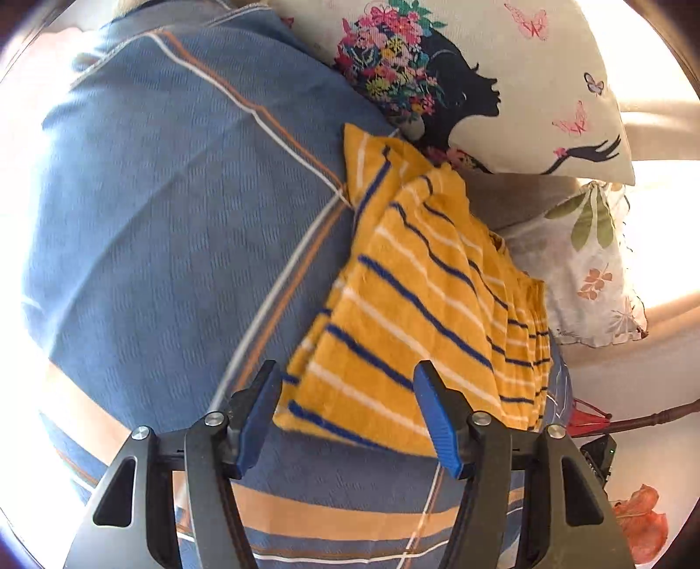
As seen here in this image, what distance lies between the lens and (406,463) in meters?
0.167

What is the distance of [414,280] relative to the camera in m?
0.160

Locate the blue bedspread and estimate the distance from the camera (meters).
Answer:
(175, 198), 0.113 meters

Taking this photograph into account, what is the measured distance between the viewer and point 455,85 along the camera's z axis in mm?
166

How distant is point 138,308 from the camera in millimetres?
95

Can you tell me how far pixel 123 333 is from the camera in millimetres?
88

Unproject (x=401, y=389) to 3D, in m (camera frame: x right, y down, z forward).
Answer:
(0.030, 0.054, 0.143)

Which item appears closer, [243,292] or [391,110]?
[243,292]

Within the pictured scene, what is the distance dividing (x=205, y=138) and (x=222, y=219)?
57 mm

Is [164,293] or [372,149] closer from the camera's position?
[164,293]

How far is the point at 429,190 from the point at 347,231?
0.078 m

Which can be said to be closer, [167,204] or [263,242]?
[167,204]

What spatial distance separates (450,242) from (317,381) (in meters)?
0.133

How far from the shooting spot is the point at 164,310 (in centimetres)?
10.3

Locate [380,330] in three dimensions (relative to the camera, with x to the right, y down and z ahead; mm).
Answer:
(17, 19, 144)

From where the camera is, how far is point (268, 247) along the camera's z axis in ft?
0.470

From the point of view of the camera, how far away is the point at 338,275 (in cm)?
16.7

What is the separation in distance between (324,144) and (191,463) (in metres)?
0.208
